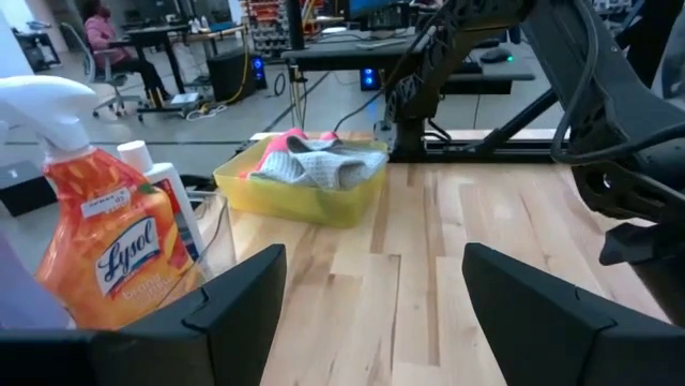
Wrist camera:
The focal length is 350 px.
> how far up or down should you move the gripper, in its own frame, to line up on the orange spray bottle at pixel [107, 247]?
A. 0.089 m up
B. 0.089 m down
B.
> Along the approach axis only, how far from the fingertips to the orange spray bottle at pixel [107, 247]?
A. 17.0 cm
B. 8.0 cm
A.
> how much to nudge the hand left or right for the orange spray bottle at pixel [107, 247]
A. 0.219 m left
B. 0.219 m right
A.
